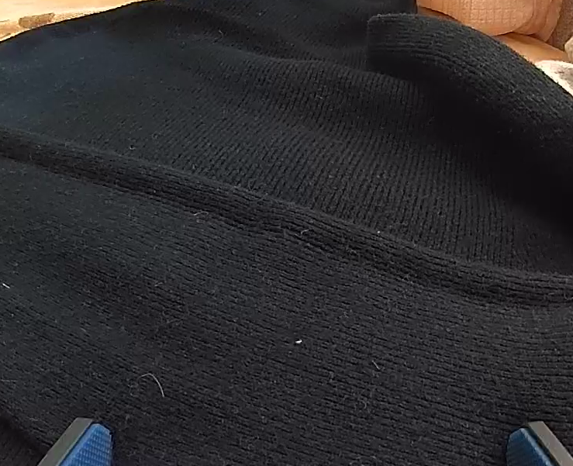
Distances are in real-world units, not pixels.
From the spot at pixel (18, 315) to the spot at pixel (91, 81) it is 0.15 metres.
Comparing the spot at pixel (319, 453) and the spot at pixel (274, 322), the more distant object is the spot at pixel (274, 322).
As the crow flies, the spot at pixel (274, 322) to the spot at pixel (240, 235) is 0.03 metres.
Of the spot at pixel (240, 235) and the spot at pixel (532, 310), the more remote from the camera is the spot at pixel (240, 235).
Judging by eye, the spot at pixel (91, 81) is 0.23 metres from the camera.
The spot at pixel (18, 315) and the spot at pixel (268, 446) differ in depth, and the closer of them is the spot at pixel (268, 446).
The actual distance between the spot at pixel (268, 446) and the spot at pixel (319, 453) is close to 0.01 metres.
